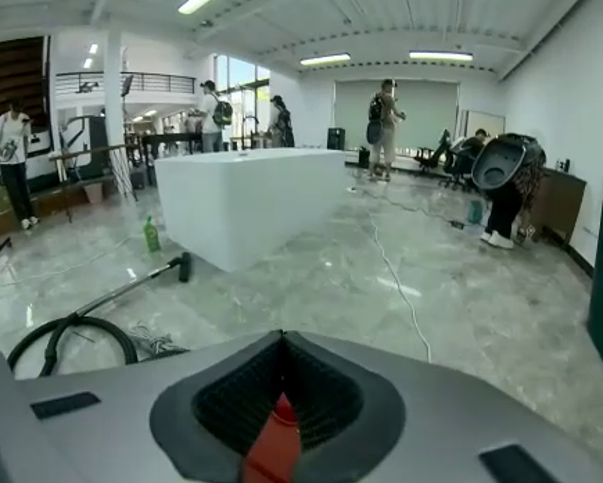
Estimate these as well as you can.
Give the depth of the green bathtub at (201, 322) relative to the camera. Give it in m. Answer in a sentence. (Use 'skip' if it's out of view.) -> skip
